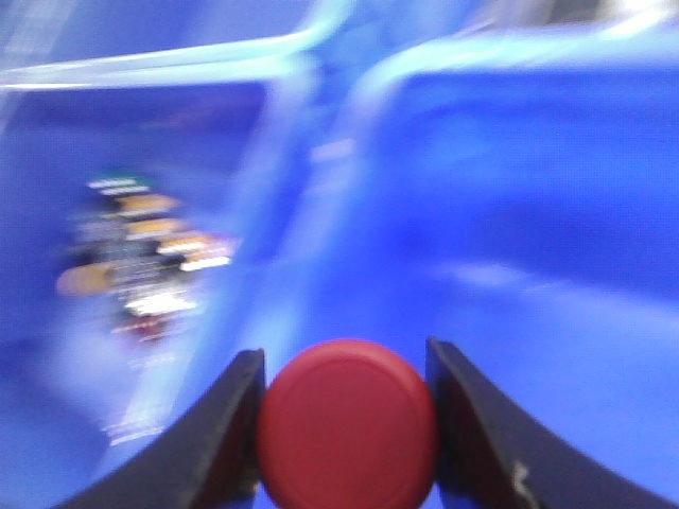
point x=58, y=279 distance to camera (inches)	21.1
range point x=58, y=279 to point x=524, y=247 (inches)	18.0
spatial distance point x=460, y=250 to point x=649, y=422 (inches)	5.5
